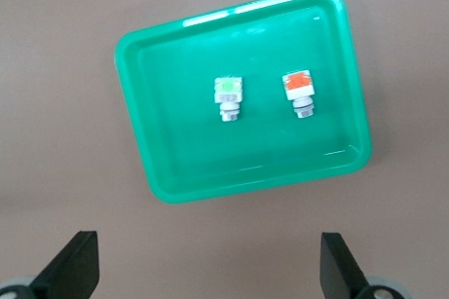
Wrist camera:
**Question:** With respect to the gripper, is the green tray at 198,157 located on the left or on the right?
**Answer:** left

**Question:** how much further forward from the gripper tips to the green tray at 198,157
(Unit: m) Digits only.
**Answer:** 0.413

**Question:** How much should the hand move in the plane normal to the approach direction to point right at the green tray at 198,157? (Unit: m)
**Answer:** 0.047 to the left, then 0.064 down

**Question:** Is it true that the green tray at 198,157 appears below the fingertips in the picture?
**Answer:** no

